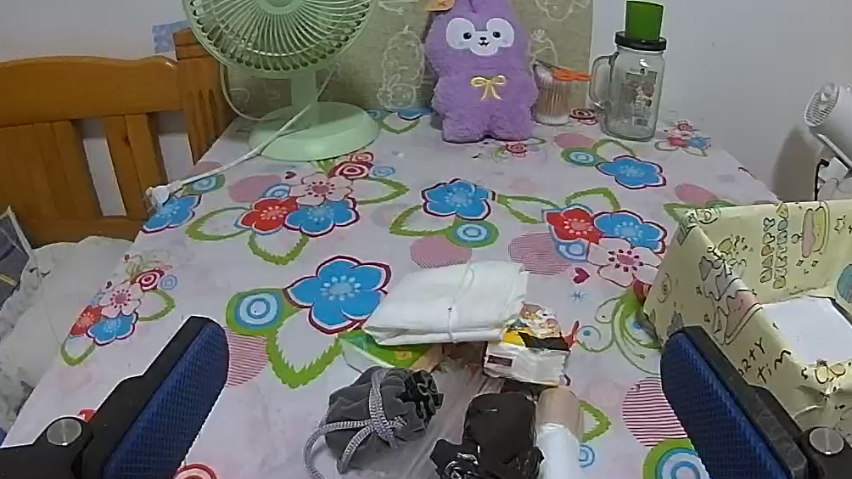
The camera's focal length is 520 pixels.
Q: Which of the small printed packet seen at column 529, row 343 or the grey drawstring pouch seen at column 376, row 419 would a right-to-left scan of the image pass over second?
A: the grey drawstring pouch
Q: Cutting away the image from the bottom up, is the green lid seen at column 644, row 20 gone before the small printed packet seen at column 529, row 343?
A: no
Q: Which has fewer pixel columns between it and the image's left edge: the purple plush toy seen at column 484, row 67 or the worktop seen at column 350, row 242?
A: the worktop
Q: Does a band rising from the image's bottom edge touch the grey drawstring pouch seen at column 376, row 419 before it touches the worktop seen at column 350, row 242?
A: yes
